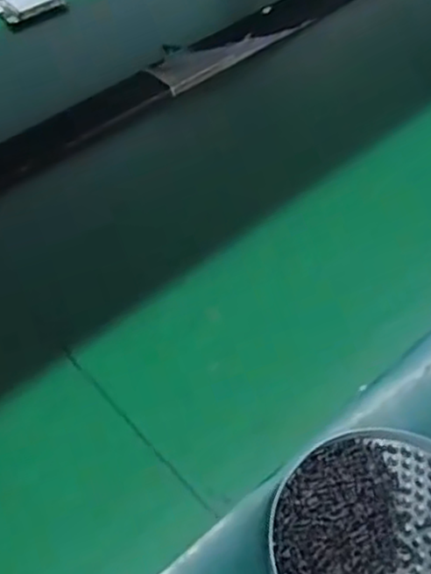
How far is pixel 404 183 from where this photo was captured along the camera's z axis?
0.546 m

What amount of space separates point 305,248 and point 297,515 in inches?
9.07

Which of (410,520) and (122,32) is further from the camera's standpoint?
(122,32)

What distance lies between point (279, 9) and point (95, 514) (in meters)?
0.508

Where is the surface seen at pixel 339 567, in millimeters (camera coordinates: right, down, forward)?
(56, 127, 327)

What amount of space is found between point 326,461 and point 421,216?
246 millimetres

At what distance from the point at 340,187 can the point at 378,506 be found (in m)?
0.274

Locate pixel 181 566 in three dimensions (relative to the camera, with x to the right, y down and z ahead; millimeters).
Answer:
(-16, 133, 339)

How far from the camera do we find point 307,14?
0.691 meters

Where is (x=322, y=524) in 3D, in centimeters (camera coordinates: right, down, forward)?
(5.0, 11.1, 33.7)

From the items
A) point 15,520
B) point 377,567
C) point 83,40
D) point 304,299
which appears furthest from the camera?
point 83,40

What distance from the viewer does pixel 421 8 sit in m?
0.727

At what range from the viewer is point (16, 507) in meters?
0.387

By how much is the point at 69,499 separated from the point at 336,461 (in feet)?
0.486

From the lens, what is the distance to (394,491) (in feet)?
1.168

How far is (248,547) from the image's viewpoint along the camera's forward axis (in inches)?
13.58

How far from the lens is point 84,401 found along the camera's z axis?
0.417 metres

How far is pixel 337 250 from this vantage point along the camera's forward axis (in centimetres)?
52.1

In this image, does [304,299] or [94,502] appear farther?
[304,299]

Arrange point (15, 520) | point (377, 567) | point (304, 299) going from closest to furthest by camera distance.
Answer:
point (377, 567), point (15, 520), point (304, 299)

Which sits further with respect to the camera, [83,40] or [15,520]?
[83,40]

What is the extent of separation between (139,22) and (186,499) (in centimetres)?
69.7

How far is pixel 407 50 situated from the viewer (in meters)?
0.734
